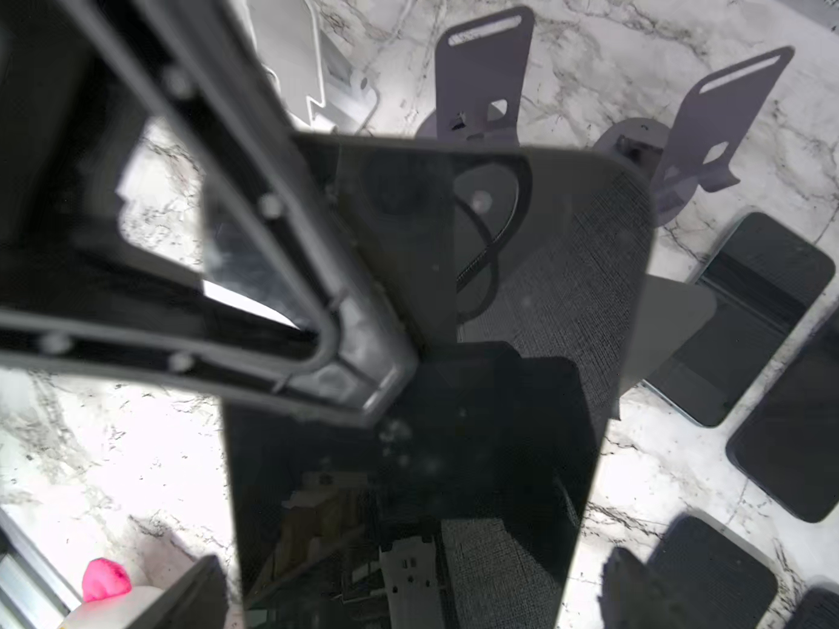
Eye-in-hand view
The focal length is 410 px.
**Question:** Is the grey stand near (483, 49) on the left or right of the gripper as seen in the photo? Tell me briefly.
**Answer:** Hmm, right.

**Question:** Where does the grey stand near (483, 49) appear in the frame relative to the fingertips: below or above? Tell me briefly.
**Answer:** In the frame, the grey stand near (483, 49) is above the fingertips.

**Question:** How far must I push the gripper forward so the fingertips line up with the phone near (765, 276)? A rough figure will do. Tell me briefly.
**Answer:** 0.22 m more.

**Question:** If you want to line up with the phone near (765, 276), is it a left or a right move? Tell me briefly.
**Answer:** Hmm, right.

